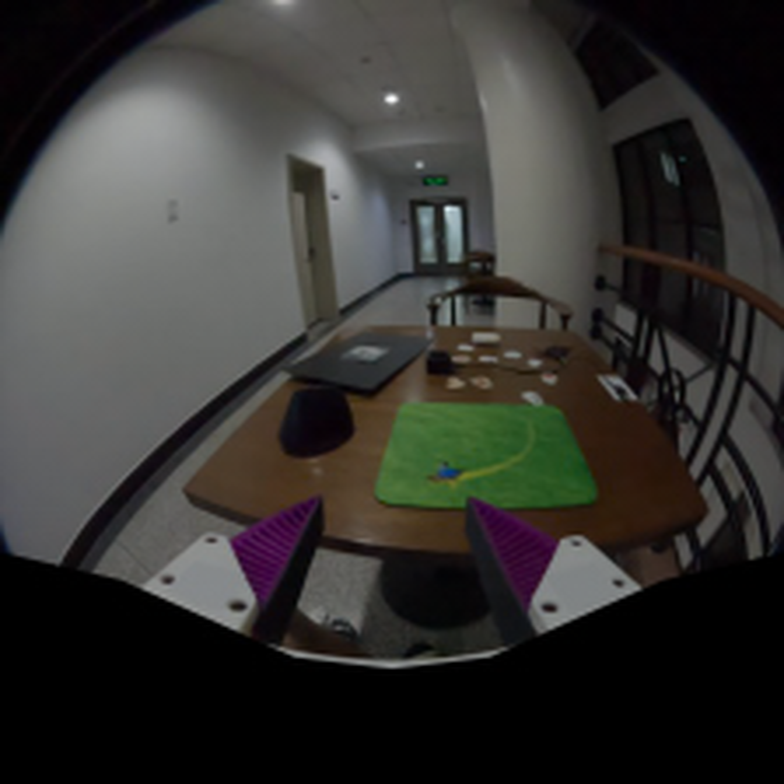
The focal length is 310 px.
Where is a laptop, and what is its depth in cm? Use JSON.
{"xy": [351, 358], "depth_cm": 65.4}
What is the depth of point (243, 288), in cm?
212.6
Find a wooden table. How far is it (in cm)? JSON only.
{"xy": [264, 474], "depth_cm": 36.0}
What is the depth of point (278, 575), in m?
0.081
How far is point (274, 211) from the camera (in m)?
2.281
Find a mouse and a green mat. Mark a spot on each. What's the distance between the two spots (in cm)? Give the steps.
Mouse: pixel (316, 418), depth ≈ 39.8 cm
Green mat: pixel (474, 453), depth ≈ 37.0 cm
Difference in the image plane ≈ 20.7 cm
Depth difference = 39.8 − 37.0 = 2.8 cm
Distance = √(difference in the image plane² + depth difference²) = √(20.7² + 2.8²) = 20.9 cm
